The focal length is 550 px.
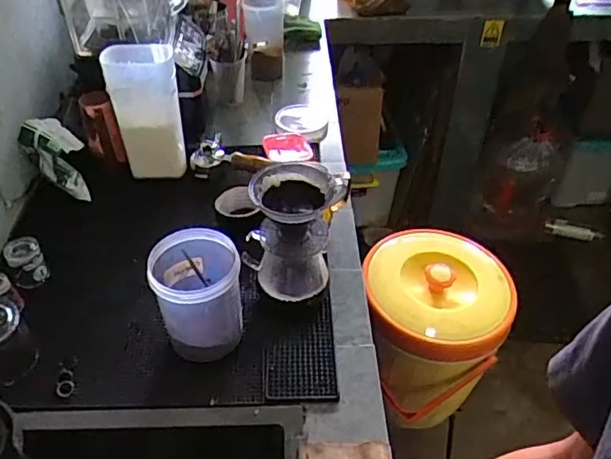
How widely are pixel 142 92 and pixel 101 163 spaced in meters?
0.188

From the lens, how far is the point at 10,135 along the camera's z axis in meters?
0.920

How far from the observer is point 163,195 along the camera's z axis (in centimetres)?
102.2

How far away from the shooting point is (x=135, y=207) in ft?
3.276

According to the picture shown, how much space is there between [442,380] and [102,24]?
3.050 ft

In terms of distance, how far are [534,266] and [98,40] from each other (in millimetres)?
1701

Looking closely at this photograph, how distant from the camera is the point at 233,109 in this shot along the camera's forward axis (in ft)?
4.159

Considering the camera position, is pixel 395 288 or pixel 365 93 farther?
pixel 365 93

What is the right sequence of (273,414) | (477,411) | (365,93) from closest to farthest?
1. (273,414)
2. (477,411)
3. (365,93)

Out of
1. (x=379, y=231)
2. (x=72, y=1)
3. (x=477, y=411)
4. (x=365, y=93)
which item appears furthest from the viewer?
(x=379, y=231)

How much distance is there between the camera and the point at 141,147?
999mm

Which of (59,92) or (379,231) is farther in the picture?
(379,231)

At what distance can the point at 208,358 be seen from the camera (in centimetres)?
76.2

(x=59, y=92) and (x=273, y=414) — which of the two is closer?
(x=273, y=414)

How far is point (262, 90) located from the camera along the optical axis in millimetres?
1332

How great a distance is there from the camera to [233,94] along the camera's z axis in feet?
4.097

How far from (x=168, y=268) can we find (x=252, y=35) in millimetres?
807

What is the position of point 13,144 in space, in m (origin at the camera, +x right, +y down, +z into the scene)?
(-0.501, -0.146, 0.931)

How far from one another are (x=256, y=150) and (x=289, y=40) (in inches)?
21.06

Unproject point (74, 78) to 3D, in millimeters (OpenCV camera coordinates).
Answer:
(-481, -315, 1135)

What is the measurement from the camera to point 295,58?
4.731 ft

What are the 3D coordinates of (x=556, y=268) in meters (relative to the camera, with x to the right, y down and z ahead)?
(0.921, 0.142, 2.058)

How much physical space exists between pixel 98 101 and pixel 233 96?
1.131 feet
